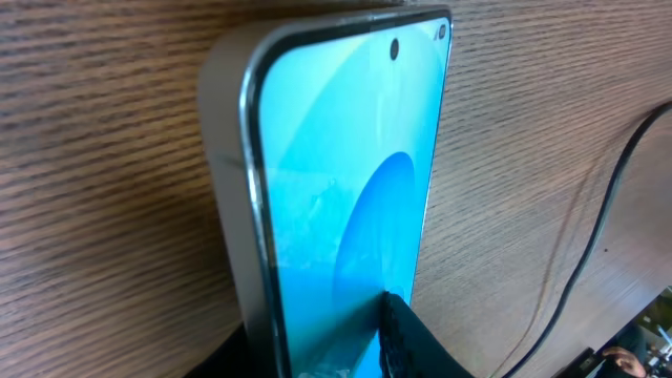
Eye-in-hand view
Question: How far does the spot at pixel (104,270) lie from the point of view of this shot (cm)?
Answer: 7.0cm

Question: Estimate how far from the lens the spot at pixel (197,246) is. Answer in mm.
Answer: 79mm

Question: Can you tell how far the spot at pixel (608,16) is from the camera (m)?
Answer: 0.125m

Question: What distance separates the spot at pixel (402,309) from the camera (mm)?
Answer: 81mm

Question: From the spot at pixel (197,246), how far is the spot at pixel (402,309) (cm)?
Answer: 5.0cm

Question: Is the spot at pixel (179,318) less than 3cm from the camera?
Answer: No

